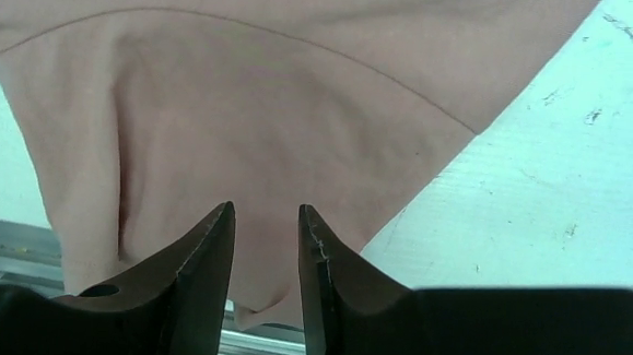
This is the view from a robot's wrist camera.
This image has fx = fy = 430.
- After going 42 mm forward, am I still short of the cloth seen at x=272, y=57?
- Yes
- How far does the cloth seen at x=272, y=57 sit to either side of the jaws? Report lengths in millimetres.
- Best guess: 1 mm right.
